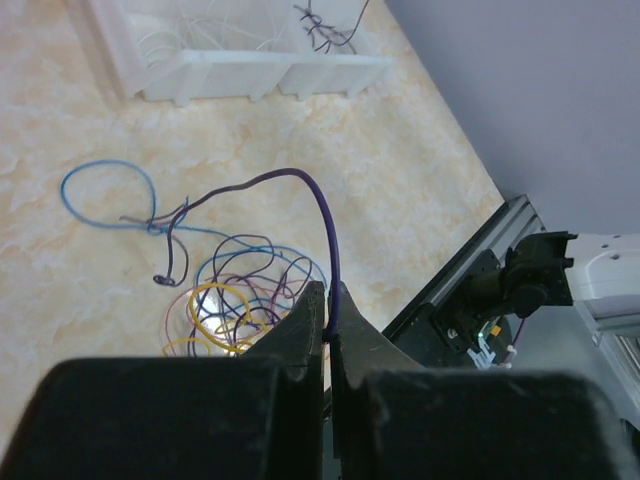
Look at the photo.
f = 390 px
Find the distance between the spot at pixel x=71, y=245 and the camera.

About 0.31 metres

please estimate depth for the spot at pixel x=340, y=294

About 0.13 metres

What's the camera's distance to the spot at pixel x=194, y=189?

About 0.38 metres

